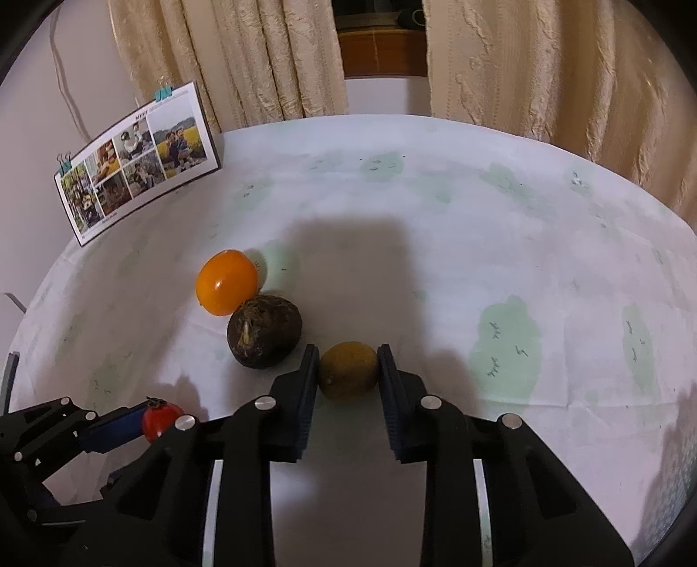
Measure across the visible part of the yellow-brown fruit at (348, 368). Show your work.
Real size ≈ 2.5 cm
Opposite edges: (348, 341), (348, 400)
Size in pixels = 400 - 341 = 59 px
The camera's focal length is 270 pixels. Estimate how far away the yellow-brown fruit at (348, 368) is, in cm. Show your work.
Distance from the camera = focal length × real size / size in pixels = 270 × 2.5 / 59 = 11.4 cm
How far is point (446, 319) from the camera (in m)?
0.139
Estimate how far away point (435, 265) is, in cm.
16.3
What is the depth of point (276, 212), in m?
0.224
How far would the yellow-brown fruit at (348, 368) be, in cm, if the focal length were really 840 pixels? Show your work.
Distance from the camera = focal length × real size / size in pixels = 840 × 2.5 / 59 = 35.6 cm
